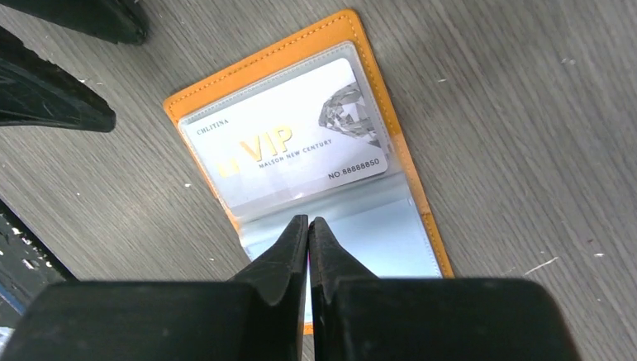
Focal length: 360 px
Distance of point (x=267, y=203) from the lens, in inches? 7 inches
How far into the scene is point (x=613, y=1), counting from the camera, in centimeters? 13 centimeters
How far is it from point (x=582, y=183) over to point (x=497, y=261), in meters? 0.05 meters
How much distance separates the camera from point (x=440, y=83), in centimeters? 15 centimeters
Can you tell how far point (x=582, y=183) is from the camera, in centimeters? 16 centimeters
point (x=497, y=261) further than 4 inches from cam yes
